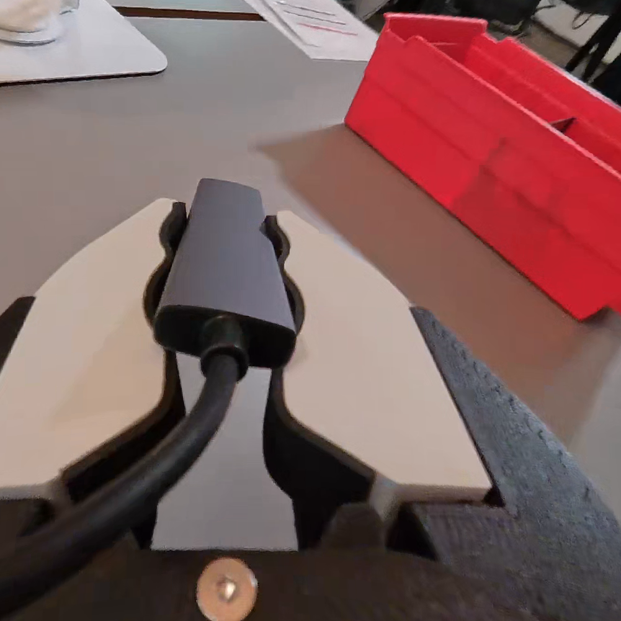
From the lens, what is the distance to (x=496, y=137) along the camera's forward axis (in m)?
0.40

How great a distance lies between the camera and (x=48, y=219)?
24.6 cm

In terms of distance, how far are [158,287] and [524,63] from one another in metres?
0.59

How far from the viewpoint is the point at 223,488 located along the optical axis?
211 mm

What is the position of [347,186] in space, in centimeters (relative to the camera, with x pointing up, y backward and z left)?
(10.5, -40.9, -2.6)

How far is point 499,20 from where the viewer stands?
10.968 feet

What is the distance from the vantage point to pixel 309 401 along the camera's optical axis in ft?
0.25

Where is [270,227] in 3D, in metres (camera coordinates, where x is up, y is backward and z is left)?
(0.021, -0.118, 0.011)

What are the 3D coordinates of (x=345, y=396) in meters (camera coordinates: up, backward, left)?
(-0.012, -0.079, -0.004)

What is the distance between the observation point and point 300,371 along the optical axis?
0.270 ft

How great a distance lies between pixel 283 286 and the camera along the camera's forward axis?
9.2cm

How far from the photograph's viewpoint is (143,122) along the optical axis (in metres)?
0.34

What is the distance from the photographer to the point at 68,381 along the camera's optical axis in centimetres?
7.5

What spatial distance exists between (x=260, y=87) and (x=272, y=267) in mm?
414
